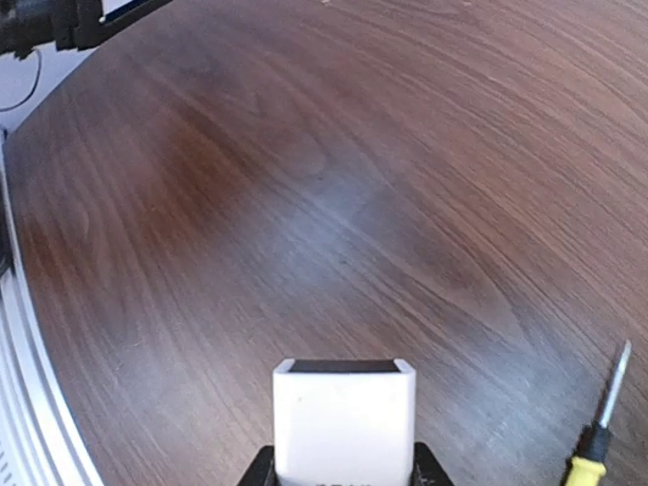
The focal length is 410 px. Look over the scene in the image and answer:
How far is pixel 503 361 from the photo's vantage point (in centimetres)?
20.4

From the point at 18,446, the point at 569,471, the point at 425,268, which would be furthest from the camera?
the point at 18,446

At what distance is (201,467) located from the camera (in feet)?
0.72

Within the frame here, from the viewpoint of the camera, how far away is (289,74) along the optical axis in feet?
1.11

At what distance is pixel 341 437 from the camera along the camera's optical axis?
0.244 feet

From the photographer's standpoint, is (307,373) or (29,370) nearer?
(307,373)

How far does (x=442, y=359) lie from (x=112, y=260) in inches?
10.15

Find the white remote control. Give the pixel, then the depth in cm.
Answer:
(341, 441), 7.4 cm

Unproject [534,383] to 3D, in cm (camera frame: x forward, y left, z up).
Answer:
(19.4, -11.2, -7.5)

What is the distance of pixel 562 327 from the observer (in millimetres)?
201

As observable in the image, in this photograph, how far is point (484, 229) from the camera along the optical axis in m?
0.24

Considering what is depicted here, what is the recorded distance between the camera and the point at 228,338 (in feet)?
0.83

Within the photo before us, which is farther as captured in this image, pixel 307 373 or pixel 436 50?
pixel 436 50

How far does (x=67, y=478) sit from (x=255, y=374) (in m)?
0.18

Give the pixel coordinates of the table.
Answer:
(306,137)

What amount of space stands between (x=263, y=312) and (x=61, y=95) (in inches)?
17.60

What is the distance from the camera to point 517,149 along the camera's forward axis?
0.25 m

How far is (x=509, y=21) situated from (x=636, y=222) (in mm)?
210

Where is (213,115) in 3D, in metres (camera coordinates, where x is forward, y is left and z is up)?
(0.341, 0.096, 0.111)
